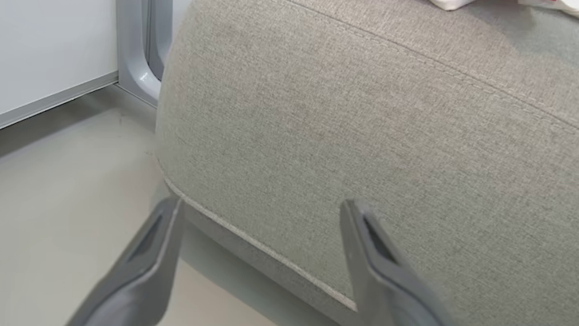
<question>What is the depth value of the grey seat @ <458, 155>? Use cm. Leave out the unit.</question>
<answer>26.2</answer>
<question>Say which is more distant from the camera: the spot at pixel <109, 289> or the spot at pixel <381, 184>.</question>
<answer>spot at pixel <381, 184></answer>
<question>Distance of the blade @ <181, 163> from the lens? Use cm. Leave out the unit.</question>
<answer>can't see any blade</answer>
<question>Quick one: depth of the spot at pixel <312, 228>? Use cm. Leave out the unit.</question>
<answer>32.9</answer>
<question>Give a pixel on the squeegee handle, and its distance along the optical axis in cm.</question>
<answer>can't see any squeegee handle</answer>
